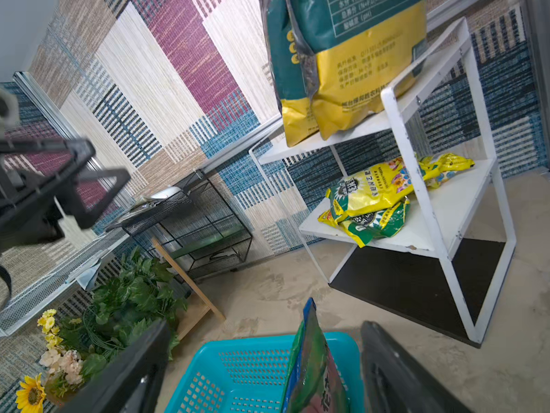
Query: is pixel x=14, y=329 closer than 1000 millimeters to the camera
a: Yes b: No
Result: a: Yes
Query: Of the basket bag seen at x=313, y=372 and pixel x=127, y=248, which one is farther from the camera?
a: pixel x=127, y=248 b: the basket bag seen at x=313, y=372
Result: a: pixel x=127, y=248
Query: closest to cam between pixel x=520, y=223 and pixel x=90, y=282?
a: pixel x=520, y=223 b: pixel x=90, y=282
Result: a: pixel x=520, y=223
Query: Give the depth of pixel x=323, y=214 relative to the camera.
a: 771 millimeters b: 301 millimeters c: 482 millimeters
Result: c: 482 millimeters
